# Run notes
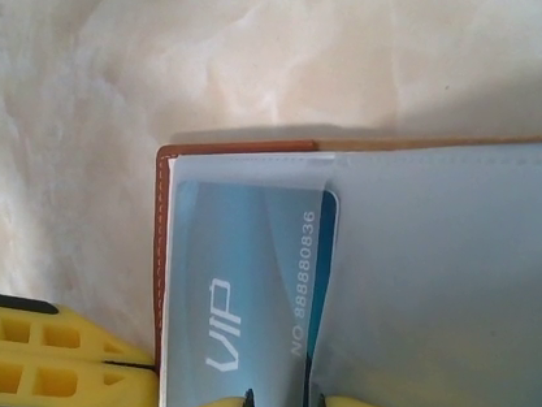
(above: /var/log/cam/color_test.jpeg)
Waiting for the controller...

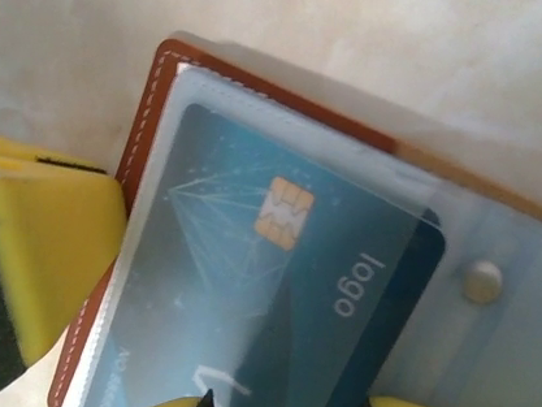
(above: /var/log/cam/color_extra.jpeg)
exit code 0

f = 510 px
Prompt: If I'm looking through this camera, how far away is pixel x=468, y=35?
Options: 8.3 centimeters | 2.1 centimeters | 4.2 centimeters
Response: 8.3 centimeters

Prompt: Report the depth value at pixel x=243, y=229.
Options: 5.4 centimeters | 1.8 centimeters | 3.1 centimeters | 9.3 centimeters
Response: 9.3 centimeters

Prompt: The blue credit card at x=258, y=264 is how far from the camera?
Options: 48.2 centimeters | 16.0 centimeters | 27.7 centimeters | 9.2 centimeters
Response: 9.2 centimeters

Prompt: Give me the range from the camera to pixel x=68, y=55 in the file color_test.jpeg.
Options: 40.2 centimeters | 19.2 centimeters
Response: 19.2 centimeters

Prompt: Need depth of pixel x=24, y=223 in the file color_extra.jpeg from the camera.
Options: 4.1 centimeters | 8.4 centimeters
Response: 8.4 centimeters

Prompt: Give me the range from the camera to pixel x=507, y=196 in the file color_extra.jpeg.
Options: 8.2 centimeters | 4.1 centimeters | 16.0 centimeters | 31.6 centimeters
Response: 8.2 centimeters

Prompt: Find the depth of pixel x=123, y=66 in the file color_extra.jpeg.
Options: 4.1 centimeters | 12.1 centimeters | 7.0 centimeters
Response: 12.1 centimeters

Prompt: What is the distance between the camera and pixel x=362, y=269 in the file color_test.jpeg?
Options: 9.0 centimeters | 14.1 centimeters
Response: 9.0 centimeters

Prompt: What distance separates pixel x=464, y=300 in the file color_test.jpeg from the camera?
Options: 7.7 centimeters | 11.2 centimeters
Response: 7.7 centimeters

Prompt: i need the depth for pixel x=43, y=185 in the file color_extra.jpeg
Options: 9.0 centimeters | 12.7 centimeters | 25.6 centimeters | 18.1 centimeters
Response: 9.0 centimeters

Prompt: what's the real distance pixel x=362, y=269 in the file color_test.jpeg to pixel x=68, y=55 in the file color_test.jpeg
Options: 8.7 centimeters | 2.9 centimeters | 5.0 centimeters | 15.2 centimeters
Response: 15.2 centimeters

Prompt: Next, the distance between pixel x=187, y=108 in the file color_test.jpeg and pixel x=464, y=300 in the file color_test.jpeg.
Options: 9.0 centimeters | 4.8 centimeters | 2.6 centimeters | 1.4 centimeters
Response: 9.0 centimeters

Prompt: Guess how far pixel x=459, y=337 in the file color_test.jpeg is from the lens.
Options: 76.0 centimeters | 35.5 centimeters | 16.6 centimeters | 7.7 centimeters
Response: 7.7 centimeters

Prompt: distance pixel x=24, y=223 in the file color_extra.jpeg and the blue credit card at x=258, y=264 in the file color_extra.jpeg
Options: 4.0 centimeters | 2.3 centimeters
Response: 4.0 centimeters

